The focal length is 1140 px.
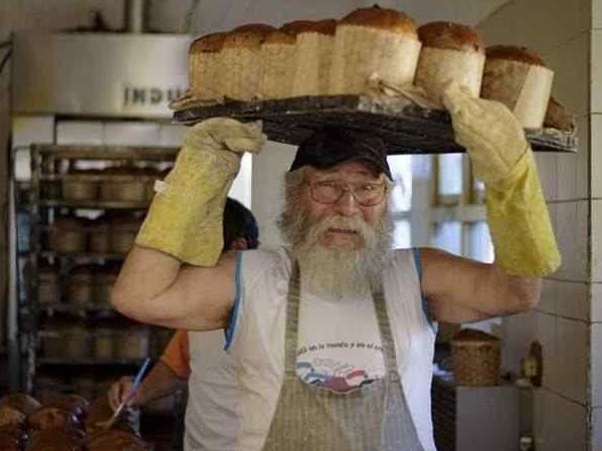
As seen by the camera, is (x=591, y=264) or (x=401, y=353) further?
(x=591, y=264)

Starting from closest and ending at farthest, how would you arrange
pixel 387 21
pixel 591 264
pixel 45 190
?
pixel 387 21
pixel 591 264
pixel 45 190

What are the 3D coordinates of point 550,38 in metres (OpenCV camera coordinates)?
(0.85, -0.64, 3.88)

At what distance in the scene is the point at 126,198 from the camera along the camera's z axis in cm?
526

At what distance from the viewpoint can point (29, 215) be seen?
18.1 feet

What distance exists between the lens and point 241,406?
2426mm

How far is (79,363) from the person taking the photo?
17.3 feet

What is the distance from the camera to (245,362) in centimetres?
240

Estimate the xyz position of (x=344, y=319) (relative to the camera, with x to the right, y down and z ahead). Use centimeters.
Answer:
(9, 20, 238)

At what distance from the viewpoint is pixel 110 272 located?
5.34 m

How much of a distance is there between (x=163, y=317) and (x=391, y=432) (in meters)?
0.52

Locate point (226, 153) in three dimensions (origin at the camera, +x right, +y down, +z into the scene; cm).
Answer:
(-14, -14, 219)

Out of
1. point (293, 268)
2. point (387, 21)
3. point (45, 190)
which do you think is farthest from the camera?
point (45, 190)

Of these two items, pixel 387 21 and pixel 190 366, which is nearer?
pixel 387 21

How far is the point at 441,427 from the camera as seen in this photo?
13.8 ft

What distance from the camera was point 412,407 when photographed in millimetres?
2373

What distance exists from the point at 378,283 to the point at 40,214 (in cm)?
325

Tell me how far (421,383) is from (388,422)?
122 mm

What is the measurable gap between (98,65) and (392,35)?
419cm

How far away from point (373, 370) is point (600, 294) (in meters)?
1.39

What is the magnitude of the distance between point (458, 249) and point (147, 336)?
1726mm

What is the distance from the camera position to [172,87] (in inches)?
237
